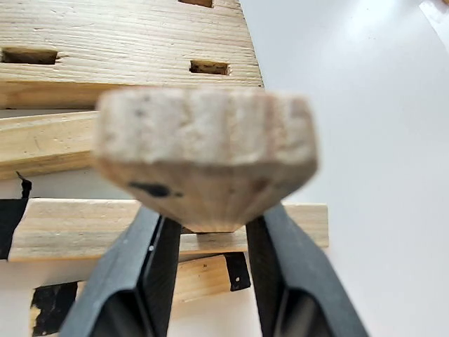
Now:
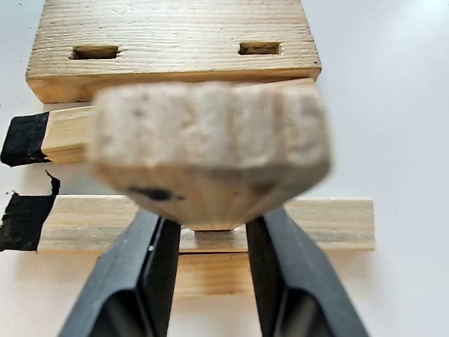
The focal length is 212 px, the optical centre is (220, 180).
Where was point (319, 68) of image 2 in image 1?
hidden
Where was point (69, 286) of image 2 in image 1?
[16, 321]
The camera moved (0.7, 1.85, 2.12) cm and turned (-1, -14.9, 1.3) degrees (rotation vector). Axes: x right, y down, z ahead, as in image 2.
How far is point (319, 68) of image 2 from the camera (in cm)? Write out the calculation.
Same point in image 1: hidden, so can't triangulate
Depth ≈ 14.7 cm
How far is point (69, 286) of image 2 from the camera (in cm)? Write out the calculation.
Same point in image 1: (16, 321)
Lens distortion: too large to triangulate
Depth ≈ 12.0 cm
